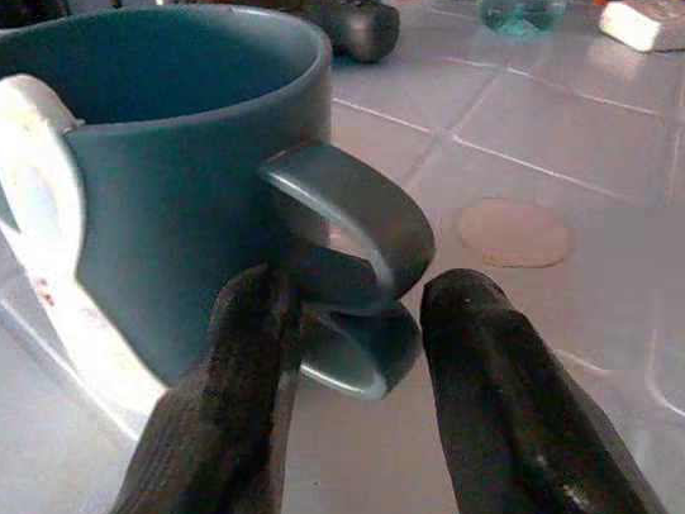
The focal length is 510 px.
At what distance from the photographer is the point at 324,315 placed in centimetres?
10.4

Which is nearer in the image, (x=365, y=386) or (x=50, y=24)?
(x=365, y=386)

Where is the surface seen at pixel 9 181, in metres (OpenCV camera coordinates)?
(-0.063, -0.014, 0.094)

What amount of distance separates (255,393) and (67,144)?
0.056m

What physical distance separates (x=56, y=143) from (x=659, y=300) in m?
0.182

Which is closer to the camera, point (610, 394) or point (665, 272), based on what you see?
point (610, 394)

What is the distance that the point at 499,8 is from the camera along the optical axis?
408 mm

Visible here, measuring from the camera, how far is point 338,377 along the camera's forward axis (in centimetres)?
10.6

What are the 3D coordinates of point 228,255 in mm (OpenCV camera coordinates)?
(-22, 0, 99)

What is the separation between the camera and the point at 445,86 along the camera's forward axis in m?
0.326

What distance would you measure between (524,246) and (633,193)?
2.68 inches

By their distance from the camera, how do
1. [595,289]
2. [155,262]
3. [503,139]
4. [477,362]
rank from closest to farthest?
[477,362], [155,262], [595,289], [503,139]

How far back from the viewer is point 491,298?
0.084 meters

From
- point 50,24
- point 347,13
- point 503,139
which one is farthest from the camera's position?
point 347,13

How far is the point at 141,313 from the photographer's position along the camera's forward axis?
0.105m

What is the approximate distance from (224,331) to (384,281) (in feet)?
0.098

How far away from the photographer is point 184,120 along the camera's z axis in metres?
0.085

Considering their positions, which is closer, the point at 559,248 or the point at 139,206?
the point at 139,206

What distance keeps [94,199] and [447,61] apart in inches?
12.66

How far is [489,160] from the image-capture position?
252 millimetres

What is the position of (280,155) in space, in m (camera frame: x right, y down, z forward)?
(-0.012, -0.020, 0.099)

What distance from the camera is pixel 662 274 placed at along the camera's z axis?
18.7 centimetres
